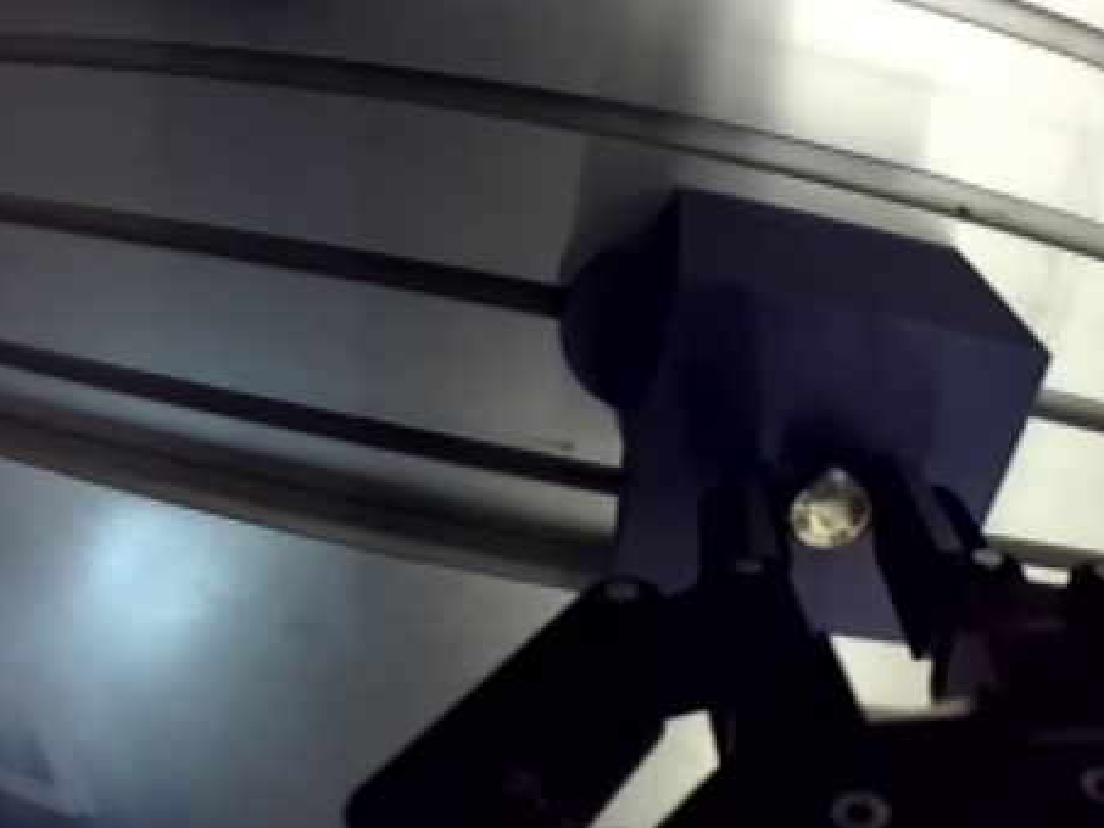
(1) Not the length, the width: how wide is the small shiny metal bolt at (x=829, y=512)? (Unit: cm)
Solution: 1.5 cm.
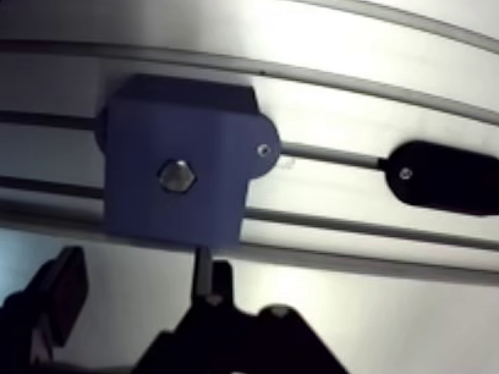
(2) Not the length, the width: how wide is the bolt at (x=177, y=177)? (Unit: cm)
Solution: 1.7 cm.
